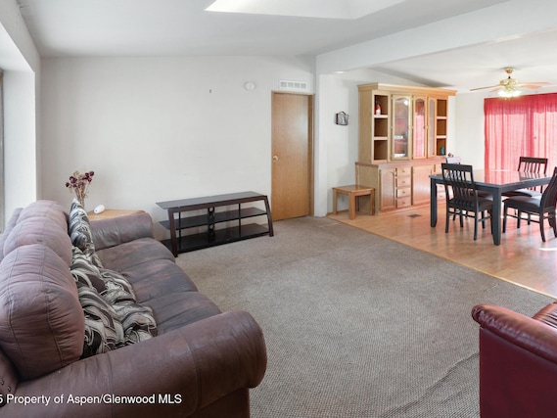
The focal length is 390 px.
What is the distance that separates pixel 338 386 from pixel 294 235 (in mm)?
3088

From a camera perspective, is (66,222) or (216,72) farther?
(216,72)

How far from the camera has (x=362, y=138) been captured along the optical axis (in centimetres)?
638

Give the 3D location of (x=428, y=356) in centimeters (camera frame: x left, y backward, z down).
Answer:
(-87, -229, 86)

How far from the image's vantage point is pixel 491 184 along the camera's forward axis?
175 inches

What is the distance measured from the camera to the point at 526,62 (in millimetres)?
4852

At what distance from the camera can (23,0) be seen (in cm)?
226

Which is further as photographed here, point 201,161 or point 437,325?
point 201,161

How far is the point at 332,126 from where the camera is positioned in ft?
20.0

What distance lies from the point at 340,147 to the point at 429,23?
256 cm

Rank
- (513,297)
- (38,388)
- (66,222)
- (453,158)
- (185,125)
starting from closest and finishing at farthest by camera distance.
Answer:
(38,388), (66,222), (513,297), (185,125), (453,158)

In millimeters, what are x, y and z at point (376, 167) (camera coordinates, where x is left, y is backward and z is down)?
(-1522, -6115, -639)

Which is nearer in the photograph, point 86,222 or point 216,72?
point 86,222

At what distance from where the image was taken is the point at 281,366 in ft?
7.28

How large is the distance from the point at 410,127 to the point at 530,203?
230cm

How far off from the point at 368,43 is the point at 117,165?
331cm

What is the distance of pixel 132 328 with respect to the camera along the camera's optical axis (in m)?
1.69

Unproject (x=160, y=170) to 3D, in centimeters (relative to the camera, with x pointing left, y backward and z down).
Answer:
(143, -475, -46)

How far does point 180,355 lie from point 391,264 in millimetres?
2952

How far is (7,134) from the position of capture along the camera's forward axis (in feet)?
10.6

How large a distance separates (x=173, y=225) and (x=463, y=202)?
349 centimetres

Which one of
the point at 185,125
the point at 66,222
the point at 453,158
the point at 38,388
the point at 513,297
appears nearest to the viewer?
the point at 38,388

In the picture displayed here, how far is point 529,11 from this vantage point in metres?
3.14
